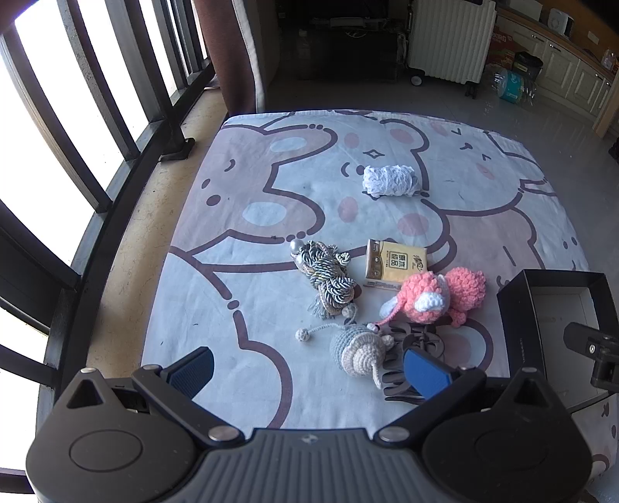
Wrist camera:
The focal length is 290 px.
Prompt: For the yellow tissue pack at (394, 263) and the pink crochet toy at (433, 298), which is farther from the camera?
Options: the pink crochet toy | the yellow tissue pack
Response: the yellow tissue pack

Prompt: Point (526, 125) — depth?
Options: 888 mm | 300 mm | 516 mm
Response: 888 mm

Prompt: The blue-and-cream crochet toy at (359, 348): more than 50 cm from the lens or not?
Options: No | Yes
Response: No

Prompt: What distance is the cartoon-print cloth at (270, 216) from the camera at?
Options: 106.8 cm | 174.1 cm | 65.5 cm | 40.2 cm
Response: 40.2 cm

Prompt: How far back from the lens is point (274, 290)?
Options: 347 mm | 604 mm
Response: 347 mm

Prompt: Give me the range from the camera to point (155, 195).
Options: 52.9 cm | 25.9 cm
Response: 52.9 cm

